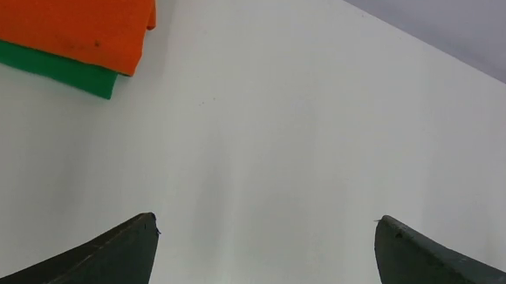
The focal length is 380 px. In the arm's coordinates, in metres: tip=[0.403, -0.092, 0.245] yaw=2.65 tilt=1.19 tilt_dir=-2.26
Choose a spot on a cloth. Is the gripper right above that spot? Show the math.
Cloth: pixel (92, 78)
Spot straight below the gripper: (156, 259)
Gap right in the image ≈ -0.071 m
Gap up in the image ≈ 0.152 m
Image right, in the arm's axes = (cos(yaw), sin(yaw)) = (cos(2.65), sin(2.65)) = (-0.882, 0.472)
Image up, in the arm's axes = (-sin(yaw), cos(yaw)) = (-0.472, -0.882)
Move = gap right · image right + gap up · image up = -0.071 · (-0.882, 0.472) + 0.152 · (-0.472, -0.882) = (-0.009, -0.168) m
Target = tip + move = (0.403, -0.092) + (-0.009, -0.168) = (0.394, -0.260) m
Length of the move = √((-0.009)² + (-0.168)²) = 0.168 m
Lined up (within 0.02 m)? 0.168 ≥ 0.02, so no
